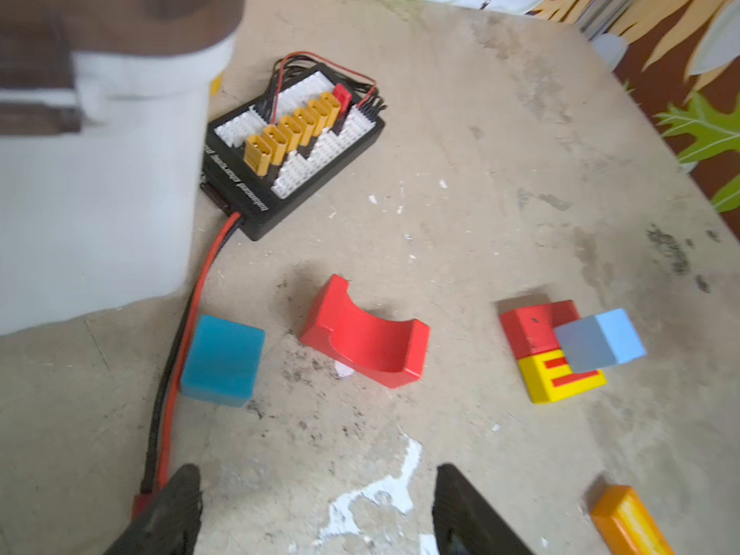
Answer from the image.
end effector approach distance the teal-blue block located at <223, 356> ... 0.06 metres
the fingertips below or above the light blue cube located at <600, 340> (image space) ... below
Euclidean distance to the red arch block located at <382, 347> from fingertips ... 0.11 metres
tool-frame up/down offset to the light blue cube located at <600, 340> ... 0.04 metres down
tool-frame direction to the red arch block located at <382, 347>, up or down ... down
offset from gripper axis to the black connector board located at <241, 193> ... 0.04 metres left / 0.04 metres up
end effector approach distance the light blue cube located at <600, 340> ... 0.12 metres
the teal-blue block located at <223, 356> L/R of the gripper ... left
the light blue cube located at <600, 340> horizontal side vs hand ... right
